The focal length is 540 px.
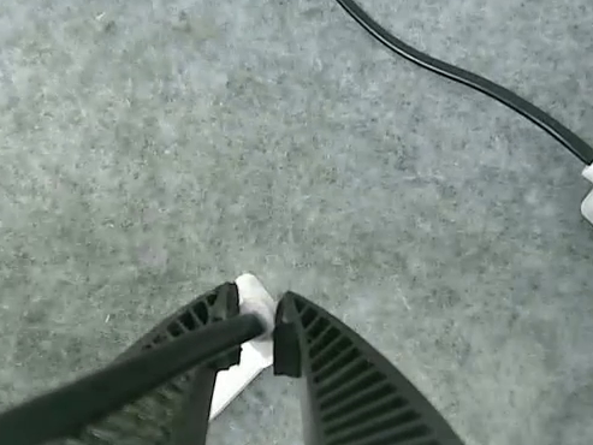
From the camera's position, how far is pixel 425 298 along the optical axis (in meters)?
0.188

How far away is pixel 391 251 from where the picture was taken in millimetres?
191

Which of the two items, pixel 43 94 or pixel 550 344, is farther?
pixel 43 94

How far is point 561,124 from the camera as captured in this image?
0.185m

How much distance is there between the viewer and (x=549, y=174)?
19.0 centimetres

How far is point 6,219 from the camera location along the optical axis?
0.674 feet

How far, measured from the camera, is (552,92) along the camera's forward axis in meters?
0.194

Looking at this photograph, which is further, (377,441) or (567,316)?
(567,316)

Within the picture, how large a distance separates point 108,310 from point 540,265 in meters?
0.153

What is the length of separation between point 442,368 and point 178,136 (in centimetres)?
12.6

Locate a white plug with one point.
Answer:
[239,366]

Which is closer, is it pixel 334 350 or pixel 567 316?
pixel 334 350

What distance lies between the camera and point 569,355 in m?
0.181

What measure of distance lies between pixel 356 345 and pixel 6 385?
0.496 feet

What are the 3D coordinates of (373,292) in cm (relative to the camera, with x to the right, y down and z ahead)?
(2.7, 2.5, 18.9)

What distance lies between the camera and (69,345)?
0.647ft

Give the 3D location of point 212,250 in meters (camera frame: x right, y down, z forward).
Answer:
(-0.031, 0.010, 0.197)

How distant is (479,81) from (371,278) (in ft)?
0.264
